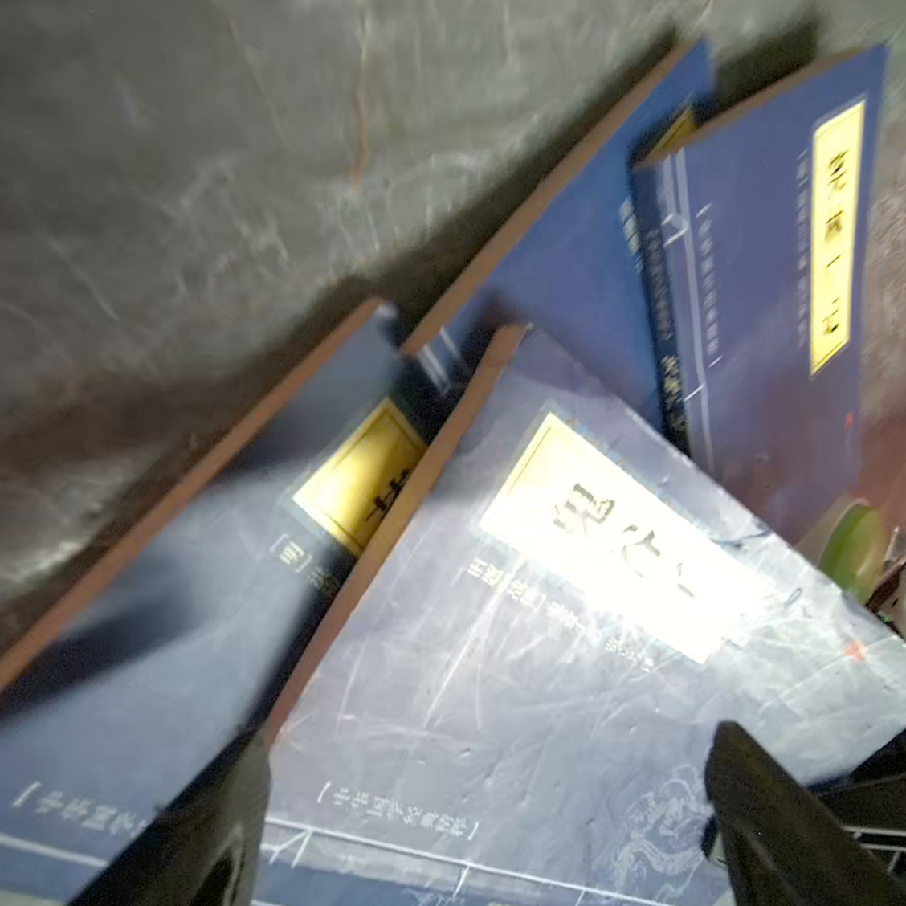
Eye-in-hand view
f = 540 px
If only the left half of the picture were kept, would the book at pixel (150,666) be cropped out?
no
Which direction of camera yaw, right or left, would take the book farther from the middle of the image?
right
